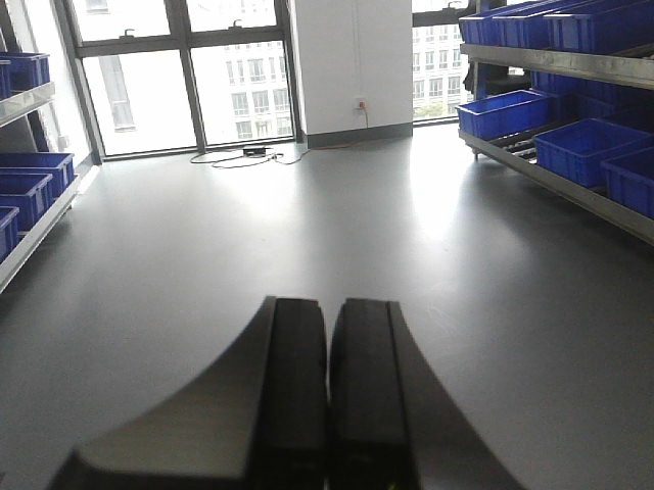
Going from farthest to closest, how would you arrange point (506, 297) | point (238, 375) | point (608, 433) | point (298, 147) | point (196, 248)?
point (298, 147)
point (196, 248)
point (506, 297)
point (608, 433)
point (238, 375)

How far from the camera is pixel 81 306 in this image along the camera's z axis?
192.3 cm

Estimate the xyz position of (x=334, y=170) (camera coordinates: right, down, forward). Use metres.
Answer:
(0.115, -0.324, 3.234)

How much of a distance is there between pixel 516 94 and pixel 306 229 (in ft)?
5.053

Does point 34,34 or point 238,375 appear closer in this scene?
point 238,375

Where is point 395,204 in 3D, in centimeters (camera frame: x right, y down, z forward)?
(40.9, -8.6, 259.9)

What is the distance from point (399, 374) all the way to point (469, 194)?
106.02 inches

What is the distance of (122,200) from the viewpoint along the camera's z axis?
119.55 inches

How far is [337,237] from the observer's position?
7.559ft

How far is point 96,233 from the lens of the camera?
2576 mm

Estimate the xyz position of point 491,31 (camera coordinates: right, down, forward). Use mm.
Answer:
(882, -965, 2572)

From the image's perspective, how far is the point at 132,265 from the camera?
86.93 inches

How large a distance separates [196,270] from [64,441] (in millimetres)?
903

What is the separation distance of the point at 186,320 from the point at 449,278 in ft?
3.217

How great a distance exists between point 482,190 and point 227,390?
277.1 centimetres

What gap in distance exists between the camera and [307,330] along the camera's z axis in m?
0.106

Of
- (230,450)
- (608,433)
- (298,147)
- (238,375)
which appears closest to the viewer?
(230,450)

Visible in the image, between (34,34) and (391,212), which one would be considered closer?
(391,212)

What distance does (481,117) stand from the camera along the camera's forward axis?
2749 millimetres

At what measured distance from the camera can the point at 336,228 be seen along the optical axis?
240.2 centimetres

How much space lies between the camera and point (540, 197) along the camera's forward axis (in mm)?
2560

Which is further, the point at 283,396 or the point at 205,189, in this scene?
the point at 205,189

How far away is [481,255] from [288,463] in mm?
2084
